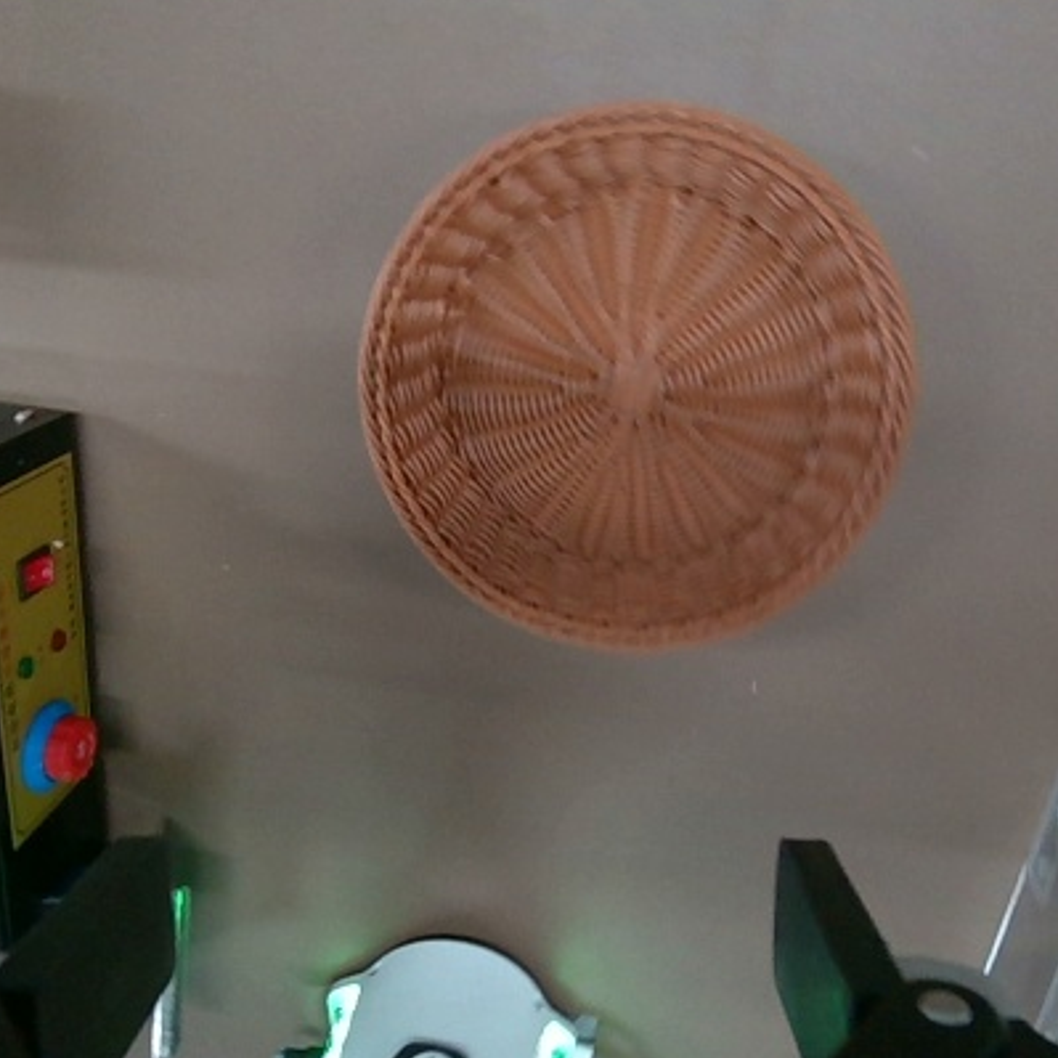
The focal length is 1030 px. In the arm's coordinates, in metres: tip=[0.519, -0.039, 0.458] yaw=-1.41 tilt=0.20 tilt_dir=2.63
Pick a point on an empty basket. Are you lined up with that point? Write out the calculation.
Empty basket: at (637, 375)
Going straight down, the gripper lands at: (629, 369)
Error right in the image ≈ 0.005 m
Error up in the image ≈ -0.003 m
Image right, in the arm's axes = (cos(yaw), sin(yaw)) = (cos(-1.41), sin(-1.41)) = (0.160, -0.987)
Image up, in the arm's axes = (-sin(yaw), cos(yaw)) = (0.987, 0.160)
Move = error right × image right + error up × image up = 0.005 × (0.160, -0.987) + (-0.003) × (0.987, 0.160) = (-0.002, -0.005) m
Goal = tip + move = (0.519, -0.039) + (-0.002, -0.005) = (0.517, -0.044) m
Length of the move = √((-0.002)² + (-0.005)²) = 0.005 m
Lined up (within 0.02 m)? 0.005 < 0.02, so yes
